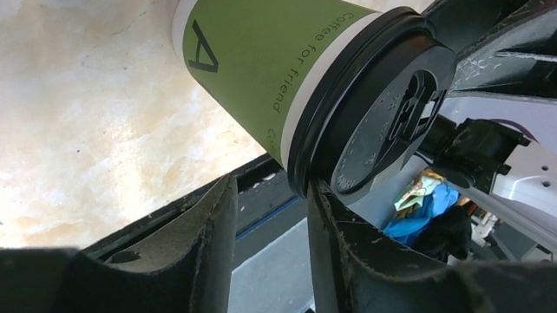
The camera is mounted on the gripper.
Should the TCP slide left or right to align with the black lid?

Right.

How much reach is still needed along the approach axis to get level with the black lid?

About 0.6 cm.

